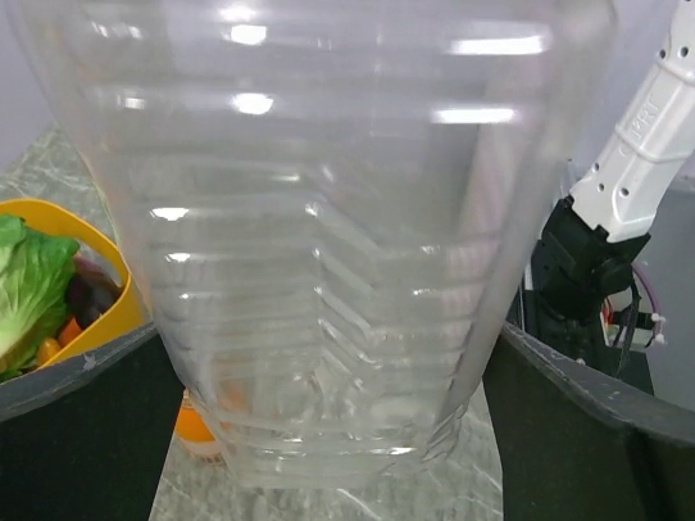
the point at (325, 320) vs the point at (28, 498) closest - the point at (28, 498)
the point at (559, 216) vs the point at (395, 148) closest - the point at (395, 148)
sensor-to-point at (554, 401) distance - 9.1 cm
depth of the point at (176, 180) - 8.0 cm
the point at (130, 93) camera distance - 7.2 cm
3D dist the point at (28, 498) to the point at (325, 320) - 5.6 cm
